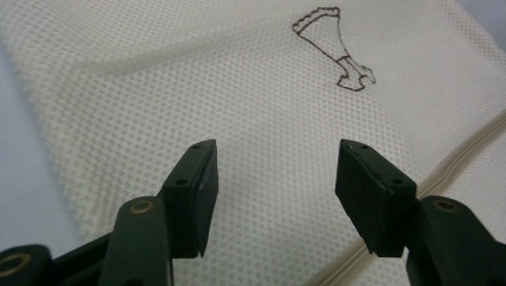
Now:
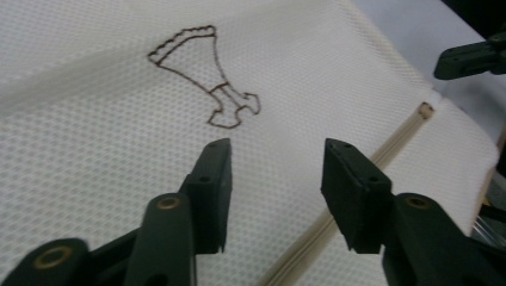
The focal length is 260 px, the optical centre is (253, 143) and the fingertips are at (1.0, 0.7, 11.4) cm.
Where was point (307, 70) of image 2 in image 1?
[411, 54]
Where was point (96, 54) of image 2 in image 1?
[259, 20]
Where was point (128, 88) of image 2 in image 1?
[276, 50]
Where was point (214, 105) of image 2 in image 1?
[341, 71]
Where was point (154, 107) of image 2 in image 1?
[295, 68]
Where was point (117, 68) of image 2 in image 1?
[271, 33]
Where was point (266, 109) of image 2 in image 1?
[380, 81]
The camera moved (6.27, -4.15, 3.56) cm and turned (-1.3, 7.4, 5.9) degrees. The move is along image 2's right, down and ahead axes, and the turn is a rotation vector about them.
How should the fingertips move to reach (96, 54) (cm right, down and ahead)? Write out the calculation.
In image 1: (259, 20)
Lens distortion: small
With the camera's turn undone = (259, 20) rotated by (1.3, -7.4, -5.9) degrees = (212, 13)
Disparity in x = 212 - 96 = 116 px
Pixels from centre = 212 - 253 = -41 px
Depth = (focal length * move right - pixels from centre * move ahead) / disparity = (260 * 6.27 - (-41) * 3.56) / 116 = (1630.2 - (-145.96)) / 116 = 1776.16 / 116 = 15.3 cm
Right of the camera = (x - centre x) * depth / focal length = (96 - 253) * 15.3 / 260 = -9.2 cm
Down from the camera = (y - centre y) * depth / focal length = (54 - 143) * 15.3 / 260 = -5.2 cm
From the fingertips = (right, down, depth) - fingertips = (-9.2, -5.2, 15.3) - (1.0, 0.7, 11.4) = (-10.2, -5.9, 3.9) cm
Between the fingers? no
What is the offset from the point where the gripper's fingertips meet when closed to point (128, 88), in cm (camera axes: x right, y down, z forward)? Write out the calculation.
In image 1: (276, 50)
Lens distortion: small
With the camera's turn undone = (276, 50) rotated by (1.3, -7.4, -5.9) degrees = (232, 43)
Disparity in x = 232 - 128 = 104 px
Pixels from centre = 232 - 253 = -21 px
Depth = (focal length * move right - pixels from centre * move ahead) / disparity = (260 * 6.27 - (-21) * 3.56) / 104 = (1630.2 - (-74.76)) / 104 = 1704.96 / 104 = 16.4 cm
Right of the camera = (x - centre x) * depth / focal length = (128 - 253) * 16.4 / 260 = -7.9 cm
Down from the camera = (y - centre y) * depth / focal length = (88 - 143) * 16.4 / 260 = -3.5 cm
From the fingertips = (right, down, depth) - fingertips = (-7.9, -3.5, 16.4) - (1.0, 0.7, 11.4) = (-8.9, -4.2, 5.0) cm
Between the fingers? no
